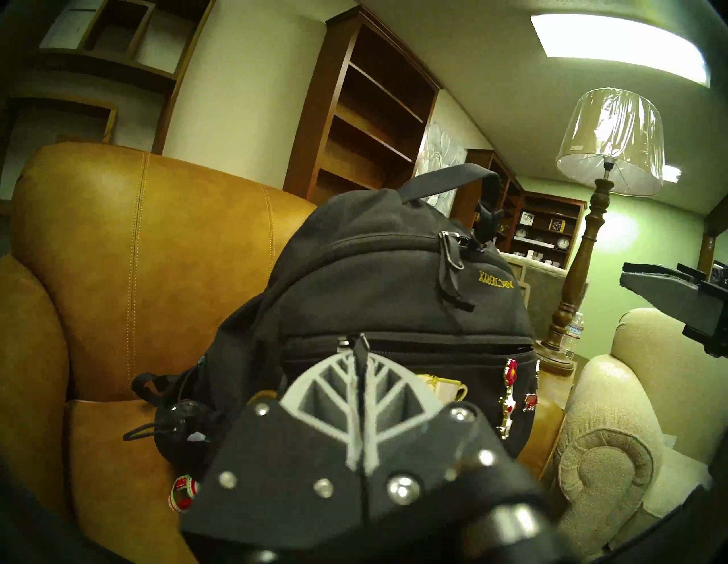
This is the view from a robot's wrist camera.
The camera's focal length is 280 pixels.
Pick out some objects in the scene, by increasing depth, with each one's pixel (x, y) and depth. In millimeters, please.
- red keychain: [185, 488]; 155 mm
- black backpack: [426, 294]; 160 mm
- wooden side table: [557, 388]; 715 mm
- plastic water bottle: [570, 341]; 974 mm
- wooden bookshelf: [368, 106]; 1965 mm
- framed picture: [557, 225]; 3786 mm
- wooden bookshelf: [509, 196]; 3830 mm
- wooden bookshelf: [545, 209]; 3886 mm

